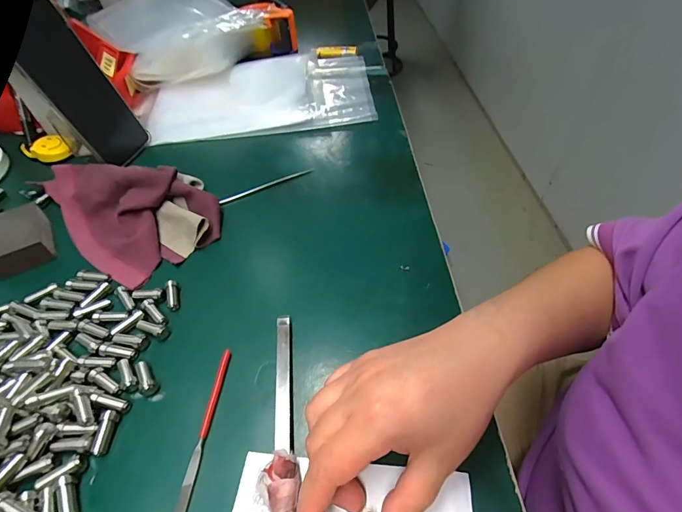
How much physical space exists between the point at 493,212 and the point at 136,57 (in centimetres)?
151.8

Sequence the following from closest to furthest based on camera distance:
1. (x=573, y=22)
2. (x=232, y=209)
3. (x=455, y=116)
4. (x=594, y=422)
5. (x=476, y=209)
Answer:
1. (x=594, y=422)
2. (x=232, y=209)
3. (x=573, y=22)
4. (x=476, y=209)
5. (x=455, y=116)

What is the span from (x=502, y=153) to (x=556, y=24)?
946 millimetres

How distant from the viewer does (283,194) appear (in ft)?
1.345

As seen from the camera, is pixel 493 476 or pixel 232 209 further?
pixel 232 209

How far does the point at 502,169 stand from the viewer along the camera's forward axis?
1.711 m

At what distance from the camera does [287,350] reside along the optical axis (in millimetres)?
282

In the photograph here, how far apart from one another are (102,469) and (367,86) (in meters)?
0.528

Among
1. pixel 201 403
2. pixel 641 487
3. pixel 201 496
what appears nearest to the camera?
pixel 641 487

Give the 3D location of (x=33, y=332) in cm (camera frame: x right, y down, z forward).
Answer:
(-23.6, 5.9, 30.1)

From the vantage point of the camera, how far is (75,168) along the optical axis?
43.9 centimetres

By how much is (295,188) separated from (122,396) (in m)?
0.247

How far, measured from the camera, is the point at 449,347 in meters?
0.210

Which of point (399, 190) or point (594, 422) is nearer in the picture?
point (594, 422)

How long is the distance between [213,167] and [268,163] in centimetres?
7.5

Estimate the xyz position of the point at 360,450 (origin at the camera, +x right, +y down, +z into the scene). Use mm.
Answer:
(10, 96, 183)

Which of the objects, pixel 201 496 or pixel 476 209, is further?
pixel 476 209

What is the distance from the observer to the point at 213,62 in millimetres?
519

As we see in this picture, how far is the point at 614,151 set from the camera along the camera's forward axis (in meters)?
1.318

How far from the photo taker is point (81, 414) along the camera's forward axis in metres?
0.255

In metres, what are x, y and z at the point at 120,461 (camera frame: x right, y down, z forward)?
(-0.146, 0.137, 0.255)

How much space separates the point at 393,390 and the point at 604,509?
0.132 meters

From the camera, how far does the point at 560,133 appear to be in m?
1.372
